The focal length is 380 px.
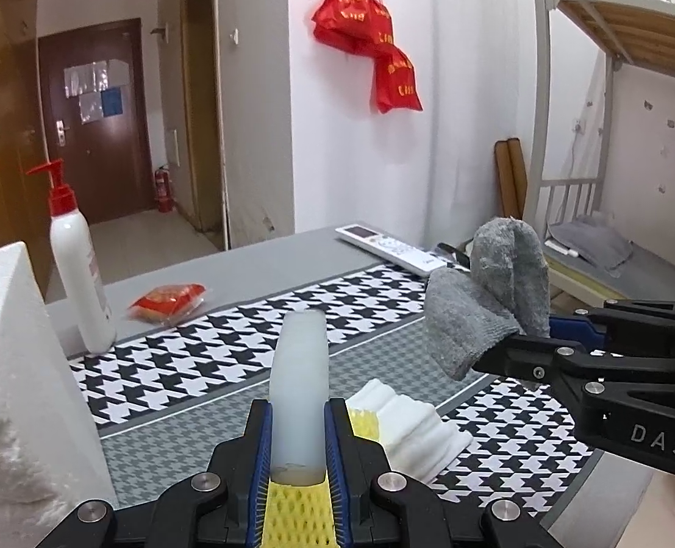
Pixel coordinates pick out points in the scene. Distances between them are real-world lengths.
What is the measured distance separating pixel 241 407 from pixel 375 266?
11.58 inches

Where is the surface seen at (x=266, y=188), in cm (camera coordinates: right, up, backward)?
(-30.7, 38.2, -161.9)

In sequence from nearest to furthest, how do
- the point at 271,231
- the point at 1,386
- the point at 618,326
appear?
the point at 1,386
the point at 618,326
the point at 271,231

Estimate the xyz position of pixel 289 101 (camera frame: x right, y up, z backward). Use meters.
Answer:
(-0.159, 0.639, -1.274)

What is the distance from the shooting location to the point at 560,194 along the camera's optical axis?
141.0 cm

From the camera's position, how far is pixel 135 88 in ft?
9.613

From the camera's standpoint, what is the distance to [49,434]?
0.110m

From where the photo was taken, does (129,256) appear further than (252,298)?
Yes

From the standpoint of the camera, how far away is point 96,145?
9.554 feet

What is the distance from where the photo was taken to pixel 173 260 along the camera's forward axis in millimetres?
2352

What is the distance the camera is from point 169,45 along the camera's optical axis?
252.5cm

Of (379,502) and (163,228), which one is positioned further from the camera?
(163,228)

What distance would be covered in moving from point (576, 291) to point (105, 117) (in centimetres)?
381.9

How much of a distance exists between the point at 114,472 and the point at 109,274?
238.5 cm

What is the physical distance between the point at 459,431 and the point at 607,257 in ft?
4.669

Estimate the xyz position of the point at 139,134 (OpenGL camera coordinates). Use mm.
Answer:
(-1882, 1426, -3141)

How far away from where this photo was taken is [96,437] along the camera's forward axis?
0.212 metres

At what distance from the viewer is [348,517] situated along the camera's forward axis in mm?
68

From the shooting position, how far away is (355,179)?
1.564m

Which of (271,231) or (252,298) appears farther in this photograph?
(271,231)

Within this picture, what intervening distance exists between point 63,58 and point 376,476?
3991 mm

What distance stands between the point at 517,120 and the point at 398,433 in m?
2.443

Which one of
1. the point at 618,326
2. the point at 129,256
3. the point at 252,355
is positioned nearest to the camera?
the point at 618,326
